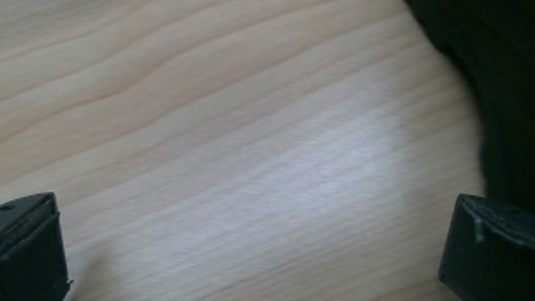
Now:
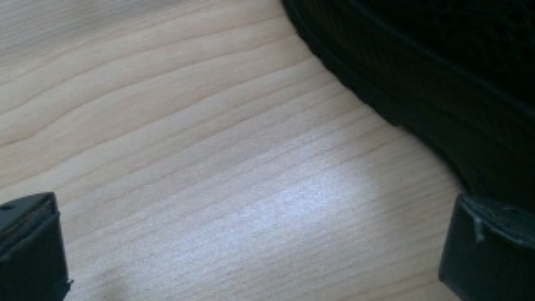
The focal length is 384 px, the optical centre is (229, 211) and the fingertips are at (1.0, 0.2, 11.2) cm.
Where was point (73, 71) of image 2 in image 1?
[161, 20]
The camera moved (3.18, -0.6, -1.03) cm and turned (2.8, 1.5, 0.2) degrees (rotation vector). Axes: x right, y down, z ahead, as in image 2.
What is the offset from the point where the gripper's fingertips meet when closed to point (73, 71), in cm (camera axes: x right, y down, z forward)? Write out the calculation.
Same point in image 1: (161, 20)
Lens distortion: small
Without the rotation = (161, 20) rotated by (-2.8, -1.5, -0.2) degrees = (152, 42)
Parallax in x = 152 - 73 = 79 px
Pixels from centre = 152 - 229 = -77 px
Depth = (focal length * move right - pixels from centre * move ahead) / parallax = (384 * 3.18 - (-77) * (-1.03)) / 79 = (1221.12 - 79.31) / 79 = 1141.81 / 79 = 14.5 cm
Right of the camera = (x - centre x) * depth / focal length = (73 - 229) * 14.5 / 384 = -5.9 cm
Down from the camera = (y - centre y) * depth / focal length = (71 - 211) * 14.5 / 384 = -5.3 cm
From the fingertips = (right, down, depth) - fingertips = (-5.9, -5.3, 14.5) - (1.0, 0.2, 11.2) = (-6.9, -5.5, 3.3) cm
Between the fingers? no
